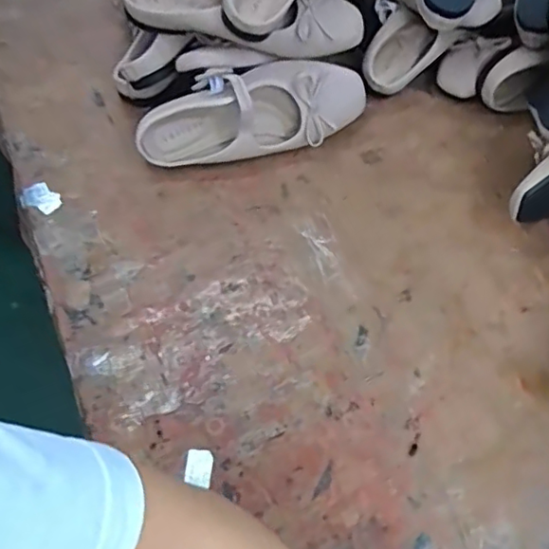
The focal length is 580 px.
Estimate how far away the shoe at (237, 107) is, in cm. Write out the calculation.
Edges: (135, 136), (366, 90)
Actual size across the line of sight ~ 25.0 cm
Apparent size = sqrt((366 - 135)**2 + (136 - 90)**2) = 236 px
Depth = focal length * actual size / apparent size = 580 * 25.0 / 236 = 61.4 cm
